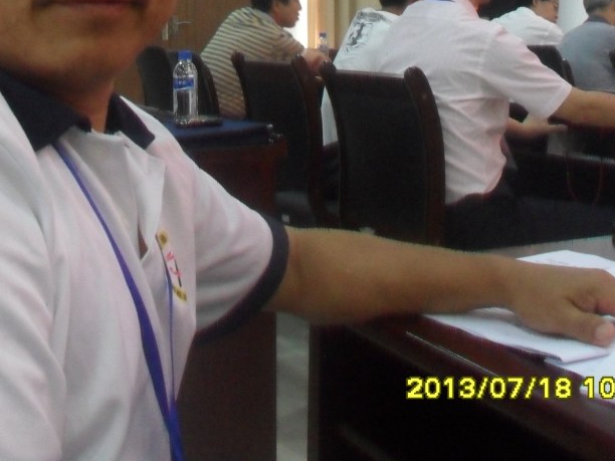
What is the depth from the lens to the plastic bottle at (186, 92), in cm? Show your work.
Edge pixels: (183, 50), (185, 125)
Physical size across the line of sight ≈ 18.7 cm
Size in the image = √((185 − 183)² + (125 − 50)²) = 75 px
Focal length ≈ 1040 px
Distance = focal length × physical size / size in the image = 1040 × 18.7 / 75 = 259.3 cm
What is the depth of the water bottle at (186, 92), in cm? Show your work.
Edge pixels: (184, 50), (185, 125)
Physical size across the line of sight ≈ 18.6 cm
Size in the image = √((185 − 184)² + (125 − 50)²) = 75 px
Distance = focal length × physical size / size in the image = 1040 × 18.6 / 75 = 257.9 cm
